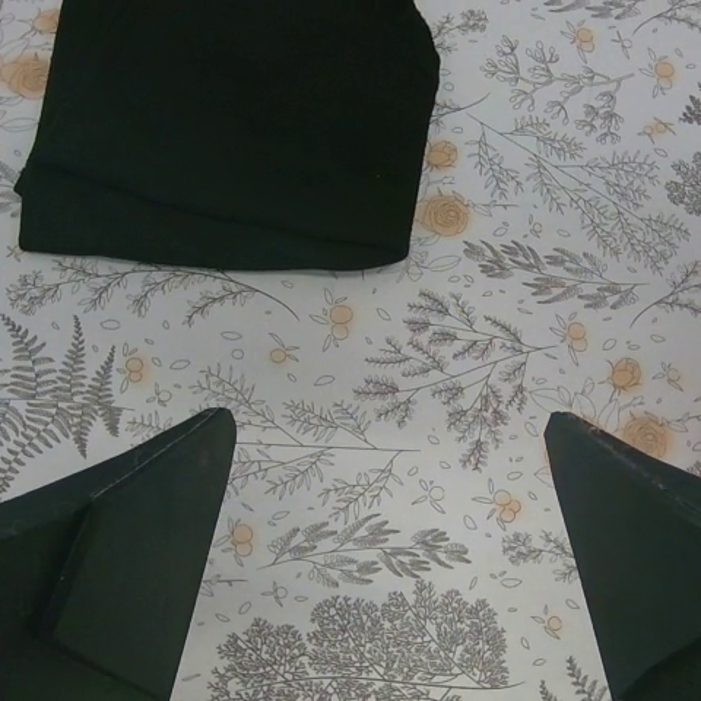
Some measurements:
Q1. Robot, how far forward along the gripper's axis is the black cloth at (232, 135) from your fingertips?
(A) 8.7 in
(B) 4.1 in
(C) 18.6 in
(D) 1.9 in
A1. (A)

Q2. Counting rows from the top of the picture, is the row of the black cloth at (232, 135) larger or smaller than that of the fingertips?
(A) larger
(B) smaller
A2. (B)

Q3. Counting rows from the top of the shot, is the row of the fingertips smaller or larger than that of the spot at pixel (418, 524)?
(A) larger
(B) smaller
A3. (B)

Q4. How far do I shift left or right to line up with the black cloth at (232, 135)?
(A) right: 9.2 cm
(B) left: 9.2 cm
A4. (B)

